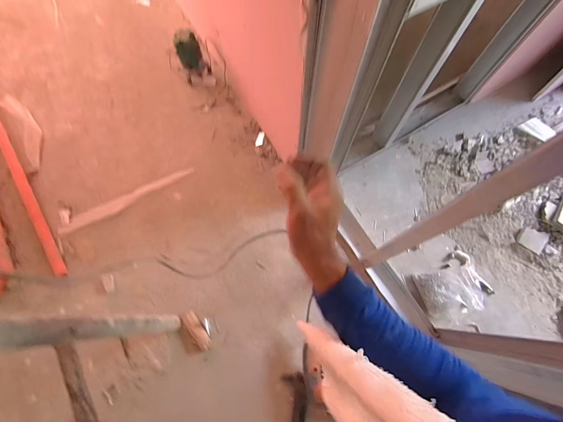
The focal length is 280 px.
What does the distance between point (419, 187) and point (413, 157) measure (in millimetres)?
125

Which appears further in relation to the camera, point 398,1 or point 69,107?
point 69,107

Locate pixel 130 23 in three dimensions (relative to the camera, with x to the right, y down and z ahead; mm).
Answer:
(-663, -825, 1220)

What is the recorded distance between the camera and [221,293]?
2.899ft

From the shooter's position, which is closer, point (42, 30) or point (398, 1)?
point (398, 1)

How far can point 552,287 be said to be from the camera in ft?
2.93

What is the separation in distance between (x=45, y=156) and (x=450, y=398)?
4.402 feet

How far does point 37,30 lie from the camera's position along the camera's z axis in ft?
3.96

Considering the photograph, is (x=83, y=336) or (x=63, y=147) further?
(x=63, y=147)

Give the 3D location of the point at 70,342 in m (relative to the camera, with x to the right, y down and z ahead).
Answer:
(-0.310, 0.193, 0.405)

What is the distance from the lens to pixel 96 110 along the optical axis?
1.10 metres

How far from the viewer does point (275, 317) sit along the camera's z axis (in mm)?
868

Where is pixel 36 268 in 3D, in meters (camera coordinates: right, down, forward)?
(-0.788, 0.186, 0.890)

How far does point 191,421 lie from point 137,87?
1191 mm

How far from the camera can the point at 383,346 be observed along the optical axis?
0.32 meters

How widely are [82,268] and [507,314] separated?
1.36 meters

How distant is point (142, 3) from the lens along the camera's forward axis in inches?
50.22

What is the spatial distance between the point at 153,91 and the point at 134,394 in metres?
1.06

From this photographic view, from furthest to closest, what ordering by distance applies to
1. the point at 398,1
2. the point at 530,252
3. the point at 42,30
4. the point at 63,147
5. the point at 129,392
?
the point at 42,30
the point at 63,147
the point at 530,252
the point at 129,392
the point at 398,1

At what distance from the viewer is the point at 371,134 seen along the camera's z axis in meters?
1.02

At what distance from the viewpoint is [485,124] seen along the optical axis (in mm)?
1057

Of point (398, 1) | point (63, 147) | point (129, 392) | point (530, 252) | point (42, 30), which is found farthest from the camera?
point (42, 30)

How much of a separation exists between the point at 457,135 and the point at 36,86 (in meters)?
1.69
